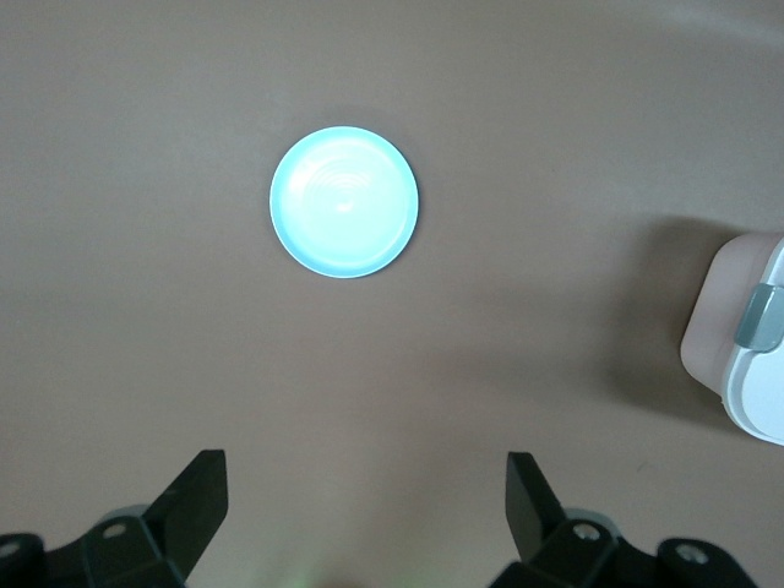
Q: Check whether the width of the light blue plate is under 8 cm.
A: No.
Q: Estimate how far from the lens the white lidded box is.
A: 46.8 cm.
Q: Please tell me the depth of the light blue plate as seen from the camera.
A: 59.8 cm.
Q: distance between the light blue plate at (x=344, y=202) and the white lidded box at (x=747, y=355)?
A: 46.9 cm.
